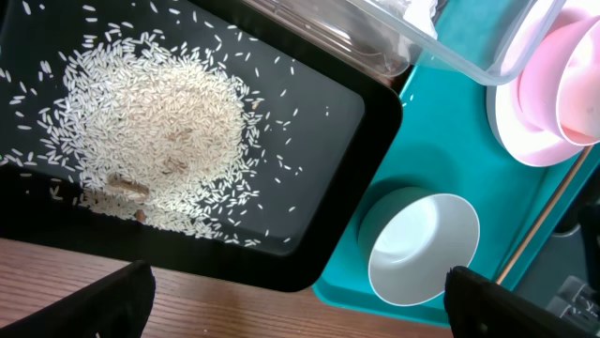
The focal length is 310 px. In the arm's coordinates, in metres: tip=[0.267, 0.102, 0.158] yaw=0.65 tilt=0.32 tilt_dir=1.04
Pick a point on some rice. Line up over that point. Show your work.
Rice: at (151, 123)
Where the gripper would land: (239, 146)
Error right in the picture ≈ -0.062 m
Error up in the picture ≈ 0.022 m
Picture right, in the arm's axes = (cos(yaw), sin(yaw)) = (cos(0.65), sin(0.65)) = (0.796, 0.605)
Picture up, in the arm's axes = (-sin(yaw), cos(yaw)) = (-0.605, 0.796)
Move = error right × picture right + error up × picture up = -0.062 × (0.796, 0.605) + 0.022 × (-0.605, 0.796) = (-0.063, -0.020) m
Goal = tip + move = (0.267, 0.102) + (-0.063, -0.020) = (0.204, 0.082) m
Distance to move = √((-0.063)² + (-0.020)²) = 0.066 m
Lined up to begin with (within 0.02 m)? 0.066 ≥ 0.02, so no
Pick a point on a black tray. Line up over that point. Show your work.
Black tray: at (356, 141)
Where the gripper would land: (239, 146)
Error right in the picture ≈ 0.103 m
Error up in the picture ≈ -0.002 m
Picture right, in the arm's axes = (cos(yaw), sin(yaw)) = (cos(0.65), sin(0.65)) = (0.796, 0.605)
Picture up, in the arm's axes = (-sin(yaw), cos(yaw)) = (-0.605, 0.796)
Move = error right × picture right + error up × picture up = 0.103 × (0.796, 0.605) + (-0.002) × (-0.605, 0.796) = (0.083, 0.061) m
Goal = tip + move = (0.267, 0.102) + (0.083, 0.061) = (0.350, 0.163) m
Distance to move = √(0.083² + 0.061²) = 0.103 m
Lined up to begin with (within 0.02 m)? 0.103 ≥ 0.02, so no
